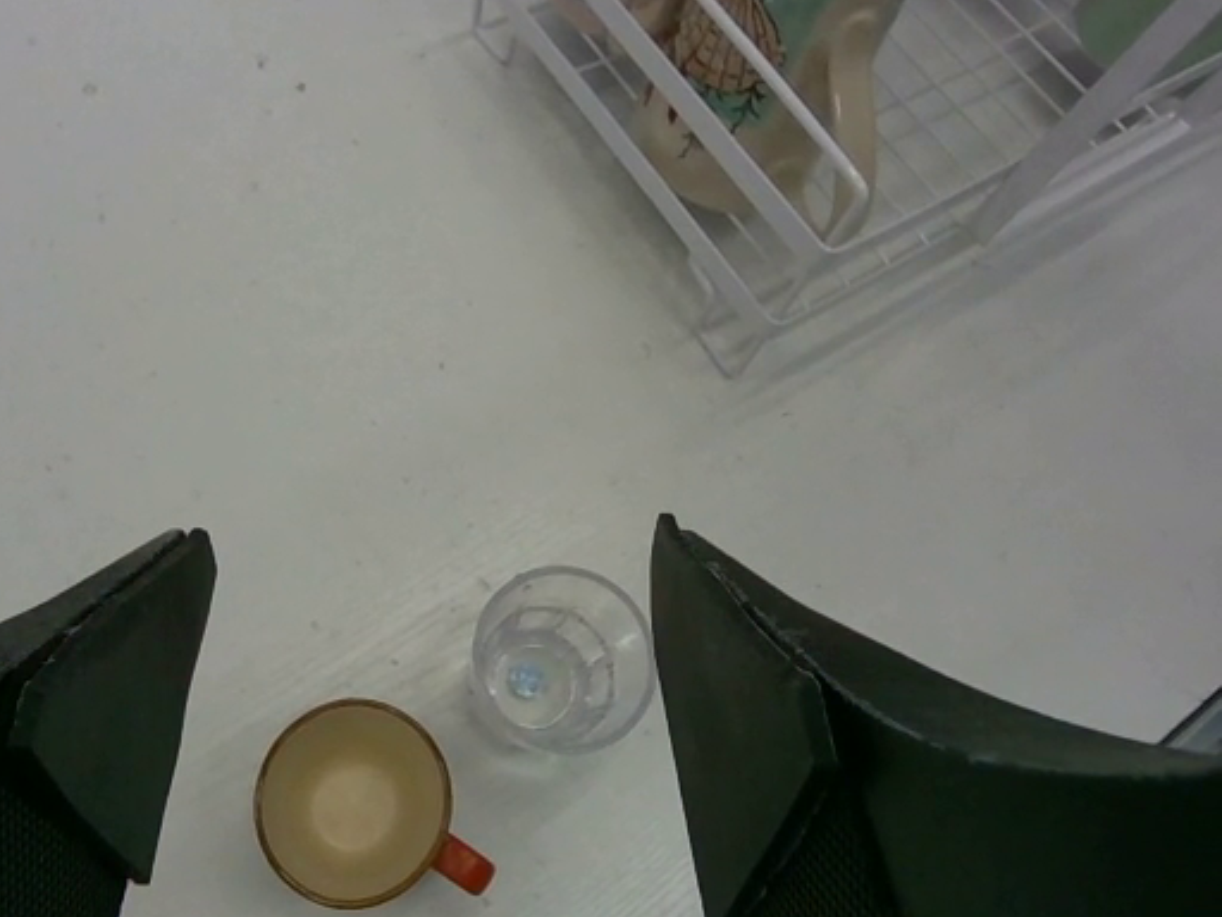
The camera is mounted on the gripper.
**Question:** Someone sharing the camera's viewpoint is told to glance toward the cup. With 12 o'clock straight ahead, should they glance nearer 9 o'clock or 3 o'clock?
**Answer:** 9 o'clock

**Question:** If the arm reached for the image centre instead of the cup, which way would it need to shift to reach the cup, left or right?
**Answer:** left

